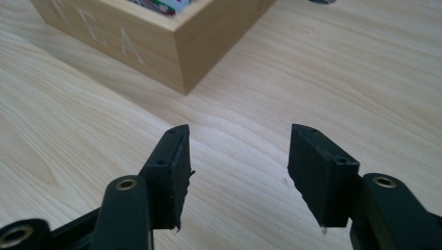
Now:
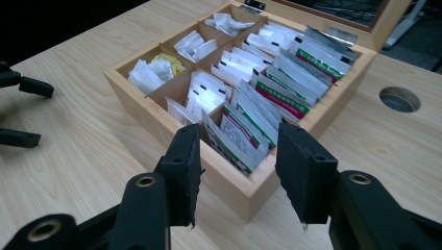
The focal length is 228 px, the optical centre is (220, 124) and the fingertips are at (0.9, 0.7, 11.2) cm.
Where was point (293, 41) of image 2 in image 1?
out of view
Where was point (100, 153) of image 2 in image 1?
[18, 61]
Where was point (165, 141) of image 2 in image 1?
[95, 38]
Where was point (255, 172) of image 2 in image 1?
[180, 14]
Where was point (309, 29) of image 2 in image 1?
out of view
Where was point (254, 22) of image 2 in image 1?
out of view
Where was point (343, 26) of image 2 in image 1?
out of view
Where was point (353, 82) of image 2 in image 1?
out of view
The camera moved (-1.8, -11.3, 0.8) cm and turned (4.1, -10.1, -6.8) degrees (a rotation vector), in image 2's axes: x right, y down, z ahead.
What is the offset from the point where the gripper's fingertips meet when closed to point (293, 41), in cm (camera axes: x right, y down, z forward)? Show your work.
Match in image 1: out of view, so can't triangulate
Depth ≈ 26.1 cm
Right of the camera ≈ 8.4 cm
Down from the camera ≈ -9.7 cm
Offset = (right, down, depth) - fingertips = (8.4, -9.7, 26.1) - (0.9, 0.7, 11.2) = (7.5, -10.4, 14.9) cm
Between the fingers? no
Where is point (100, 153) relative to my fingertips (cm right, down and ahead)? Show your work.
Match in image 1: (18, 61)
Lens distortion: small
With the camera's turn undone = (18, 61) rotated by (-4.1, 10.1, 6.8) degrees = (90, 67)
Shift in y = 67 - 153 = -86 px
Pixels from centre = 67 - 124 = -57 px
Depth = (focal length × move down - pixels from centre × move ahead) / shift = (228 × (-11.3) - (-57) × 0.8) / (-86) = (-2576.4 - (-45.6)) / (-86) = -2530.8 / (-86) = 29.4 cm
Right of the camera = (x - centre x) × depth / focal length = (100 - 220) × 29.4 / 228 = -15.5 cm
Down from the camera = (y - centre y) × depth / focal length = (153 - 124) × 29.4 / 228 = 3.7 cm
Offset = (right, down, depth) - fingertips = (-15.5, 3.7, 29.4) - (0.9, 0.7, 11.2) = (-16.4, 3.0, 18.2) cm
Between the fingers? no
